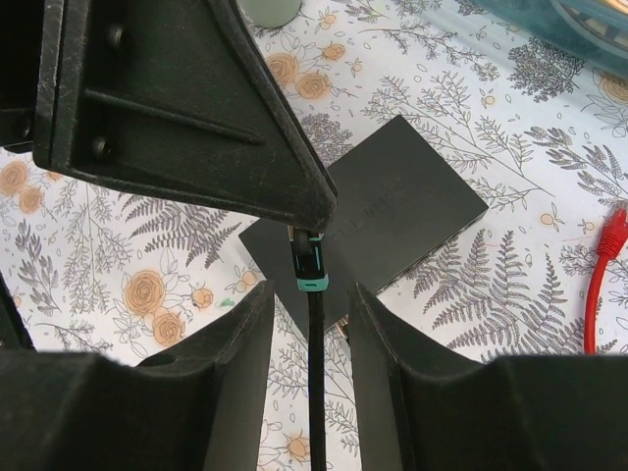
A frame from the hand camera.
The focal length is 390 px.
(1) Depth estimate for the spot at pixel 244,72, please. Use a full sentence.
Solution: Relative to the camera, the spot at pixel 244,72 sits at a depth of 10.9cm.
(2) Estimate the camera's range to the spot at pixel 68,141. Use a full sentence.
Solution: The distance between the lens and the spot at pixel 68,141 is 9.9cm.
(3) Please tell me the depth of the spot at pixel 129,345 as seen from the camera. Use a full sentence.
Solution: The camera sees the spot at pixel 129,345 at a depth of 32.8cm.
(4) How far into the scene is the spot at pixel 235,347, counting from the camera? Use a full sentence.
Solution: Seen from the camera, the spot at pixel 235,347 lies at a depth of 8.3cm.
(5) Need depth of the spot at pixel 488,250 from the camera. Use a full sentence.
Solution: Relative to the camera, the spot at pixel 488,250 sits at a depth of 28.3cm.
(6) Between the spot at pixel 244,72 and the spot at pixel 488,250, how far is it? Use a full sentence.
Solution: Going straight from the spot at pixel 488,250 to the spot at pixel 244,72 covers 23.6cm.
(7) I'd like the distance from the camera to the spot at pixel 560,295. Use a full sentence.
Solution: The distance from the camera to the spot at pixel 560,295 is 26.5cm.
